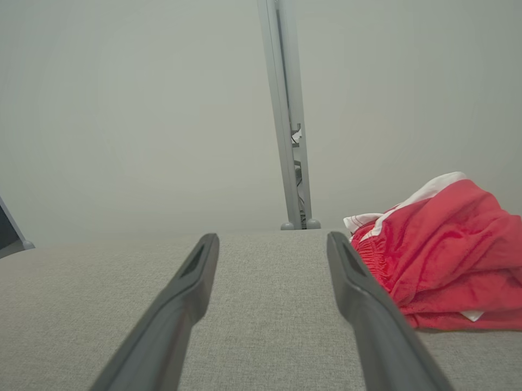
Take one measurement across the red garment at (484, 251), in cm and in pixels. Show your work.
True size ~ 12.8 cm
Opposite edges: (484, 328), (485, 191)
Apparent size = sqrt((485 - 484)**2 + (328 - 191)**2) = 137 px
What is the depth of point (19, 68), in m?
0.647
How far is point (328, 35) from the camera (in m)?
0.570
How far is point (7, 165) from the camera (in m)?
0.795
